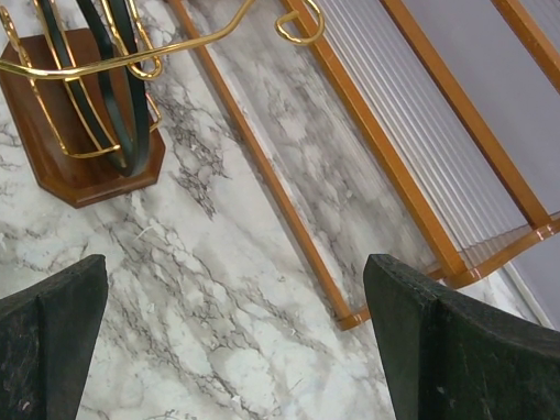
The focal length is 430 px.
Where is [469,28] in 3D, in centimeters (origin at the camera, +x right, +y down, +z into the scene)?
(21.6, -20.8, 50.3)

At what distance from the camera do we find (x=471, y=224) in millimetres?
428

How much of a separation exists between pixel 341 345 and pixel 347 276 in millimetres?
80

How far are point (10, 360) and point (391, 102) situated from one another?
417mm

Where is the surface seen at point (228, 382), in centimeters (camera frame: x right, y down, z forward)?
(-5.2, 17.0, 42.6)

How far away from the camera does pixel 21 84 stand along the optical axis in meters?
0.444

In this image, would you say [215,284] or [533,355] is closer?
[533,355]

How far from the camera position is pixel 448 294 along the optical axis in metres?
0.105

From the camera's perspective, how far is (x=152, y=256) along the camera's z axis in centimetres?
44.4

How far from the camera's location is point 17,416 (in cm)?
8.7

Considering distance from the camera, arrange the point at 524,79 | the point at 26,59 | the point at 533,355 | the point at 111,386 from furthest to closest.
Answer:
the point at 524,79
the point at 111,386
the point at 26,59
the point at 533,355

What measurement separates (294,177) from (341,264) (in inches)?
4.75

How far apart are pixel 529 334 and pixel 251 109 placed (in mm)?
507

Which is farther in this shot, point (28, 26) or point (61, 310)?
point (28, 26)

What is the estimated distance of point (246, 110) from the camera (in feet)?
1.815

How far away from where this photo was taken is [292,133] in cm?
56.5

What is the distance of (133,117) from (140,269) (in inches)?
7.96

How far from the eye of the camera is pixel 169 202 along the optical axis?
0.472 metres

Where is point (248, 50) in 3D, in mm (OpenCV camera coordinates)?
(-44, -220, 592)

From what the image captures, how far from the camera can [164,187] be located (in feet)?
1.563

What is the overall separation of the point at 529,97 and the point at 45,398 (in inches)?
20.62

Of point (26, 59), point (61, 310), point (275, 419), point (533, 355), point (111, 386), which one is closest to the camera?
point (533, 355)
